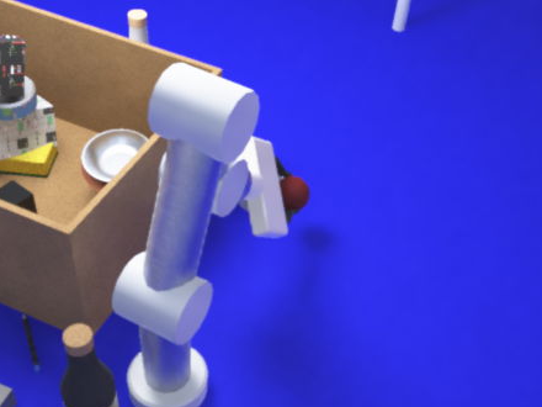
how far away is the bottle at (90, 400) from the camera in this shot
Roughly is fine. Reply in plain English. The bottle at (90, 400) appears at a camera distance of 32 in.
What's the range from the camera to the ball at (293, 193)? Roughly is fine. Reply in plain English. The z-distance from the camera to the ball at (293, 193) is 45 in.
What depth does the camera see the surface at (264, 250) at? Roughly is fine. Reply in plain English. The camera is separated from the surface at (264, 250) by 47 in.
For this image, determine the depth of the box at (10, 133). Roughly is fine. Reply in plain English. The camera is separated from the box at (10, 133) by 49 in.
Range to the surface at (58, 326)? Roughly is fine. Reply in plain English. The estimated depth of the surface at (58, 326) from the camera is 42 in.
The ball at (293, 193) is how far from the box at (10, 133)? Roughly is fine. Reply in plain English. The box at (10, 133) and the ball at (293, 193) sit about 19 in from each other.
